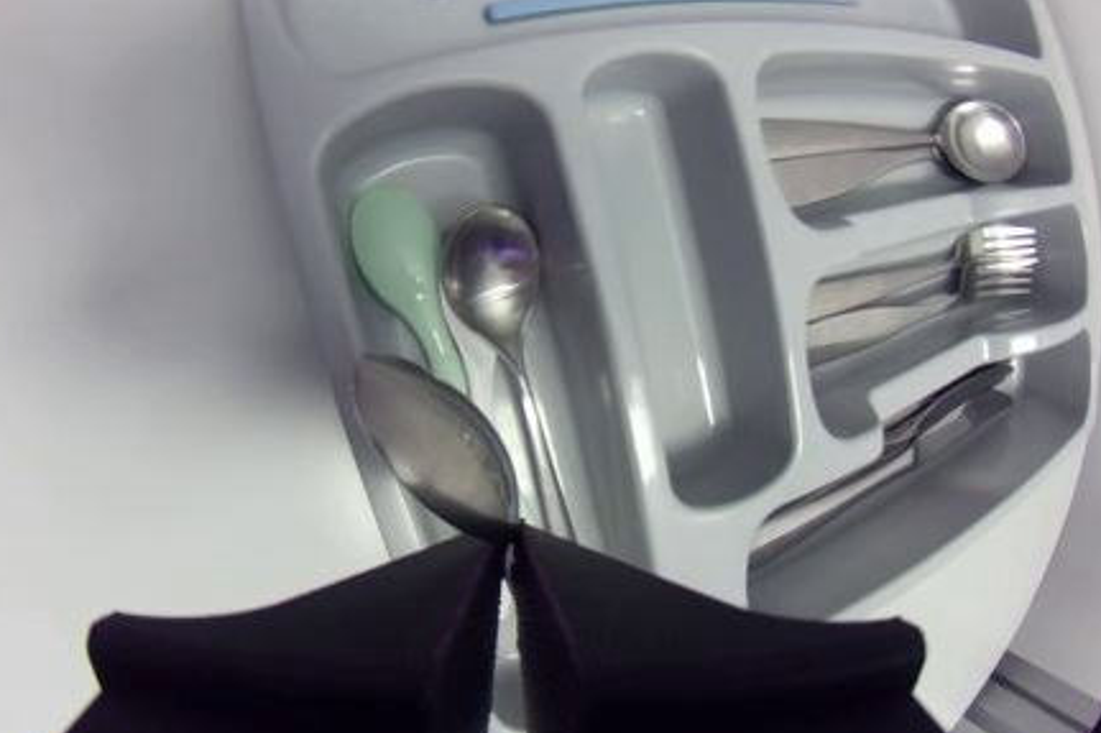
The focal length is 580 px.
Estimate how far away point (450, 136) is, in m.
0.153
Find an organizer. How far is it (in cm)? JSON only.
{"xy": [576, 111], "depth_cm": 12.8}
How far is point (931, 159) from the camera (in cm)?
20.6
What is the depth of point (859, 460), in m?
0.159
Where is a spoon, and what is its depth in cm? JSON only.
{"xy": [432, 438], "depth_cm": 9.3}
